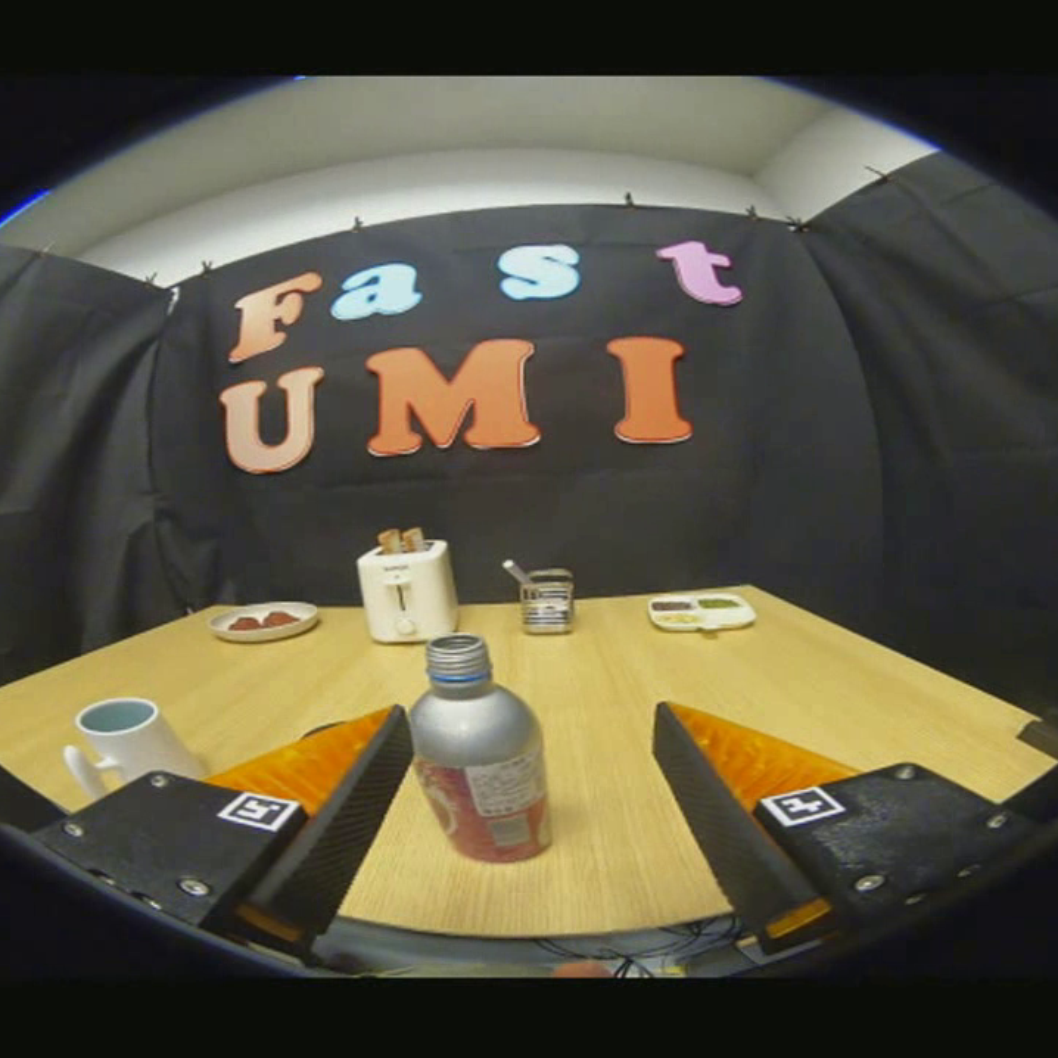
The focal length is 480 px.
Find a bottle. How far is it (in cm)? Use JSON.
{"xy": [476, 724], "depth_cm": 21.9}
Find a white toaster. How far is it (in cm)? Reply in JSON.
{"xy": [410, 603], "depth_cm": 75.0}
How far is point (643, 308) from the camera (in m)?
0.934
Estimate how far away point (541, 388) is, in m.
0.972
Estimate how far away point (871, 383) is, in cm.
83.2
